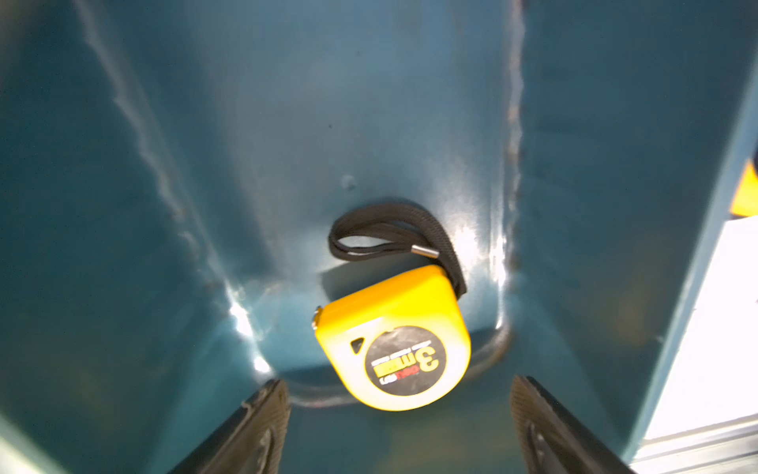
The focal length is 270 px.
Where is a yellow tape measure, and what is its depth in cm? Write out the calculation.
Location: (393, 338)
Edge pixels: (380, 204), (398, 410)
Span in the image = √((398 - 380)² + (410 - 204)²) = 207 px
True span ≈ 8.4 cm
Depth = focal length · true span / span in the image = 270 · 8.4 / 207 = 11.0 cm
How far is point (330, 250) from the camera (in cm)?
11.5
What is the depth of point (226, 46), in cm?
8.6
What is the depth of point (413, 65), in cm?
9.2
